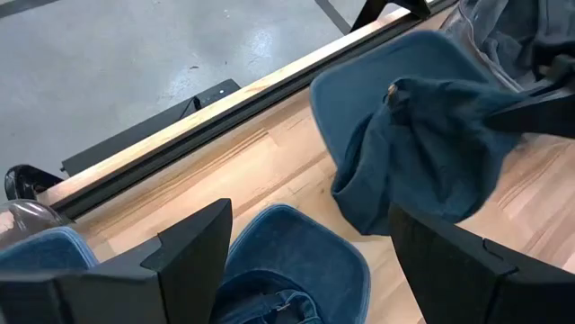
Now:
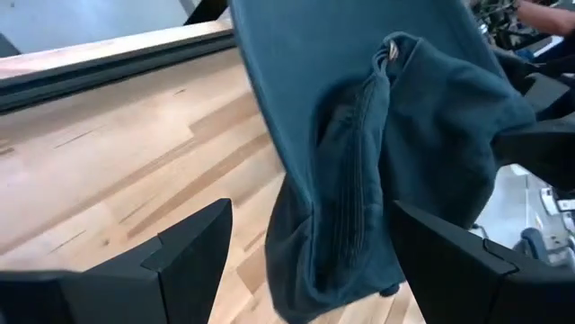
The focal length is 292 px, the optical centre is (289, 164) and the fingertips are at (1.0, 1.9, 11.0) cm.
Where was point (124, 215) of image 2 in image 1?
[330, 174]
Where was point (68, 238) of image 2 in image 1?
[301, 186]
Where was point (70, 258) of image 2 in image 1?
[303, 199]
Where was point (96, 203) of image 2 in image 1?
[314, 165]
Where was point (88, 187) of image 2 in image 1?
[308, 154]
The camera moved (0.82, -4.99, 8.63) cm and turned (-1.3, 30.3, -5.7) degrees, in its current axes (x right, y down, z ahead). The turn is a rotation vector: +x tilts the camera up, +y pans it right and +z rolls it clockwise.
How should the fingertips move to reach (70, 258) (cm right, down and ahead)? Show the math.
Match in image 1: (303, 199)
Lens distortion: small
Without the rotation = (303, 199) rotated by (1.3, -30.3, 5.7) degrees = (133, 189)
Disparity in y = 189 − 258 = -69 px
Pixels from centre = 189 − 164 = 25 px
Depth = (focal length × move down − pixels from centre × move ahead) ÷ disparity = (292 × (-4.99) − 25 × 8.63) ÷ (-69) = (-1457.08 − 215.75) ÷ (-69) = -1672.83 ÷ (-69) = 24.2 cm
Right of the camera ≈ -18.4 cm
Down from the camera ≈ 7.9 cm
Offset = (right, down, depth) − fingertips = (-18.4, 7.9, 24.2) − (1.0, 1.9, 11.0) = (-19.4, 6.0, 13.2) cm
Between the fingers? no
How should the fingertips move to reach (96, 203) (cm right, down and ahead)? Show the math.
Match in image 1: (314, 165)
Lens distortion: small
Without the rotation = (314, 165) rotated by (1.3, -30.3, 5.7) degrees = (151, 152)
Disparity in x = 151 − 96 = 55 px
Pixels from centre = 151 − 289 = -138 px
Depth = (focal length × move right − pixels from centre × move ahead) ÷ disparity = (292 × 0.82 − (-138) × 8.63) ÷ 55 = (239.44 − (-1190.94)) ÷ 55 = 1430.38 ÷ 55 = 26.0 cm
Right of the camera ≈ -17.4 cm
Down from the camera ≈ 3.5 cm
Offset = (right, down, depth) − fingertips = (-17.4, 3.5, 26.0) − (1.0, 1.9, 11.0) = (-18.4, 1.6, 15.0) cm
Between the fingers? no
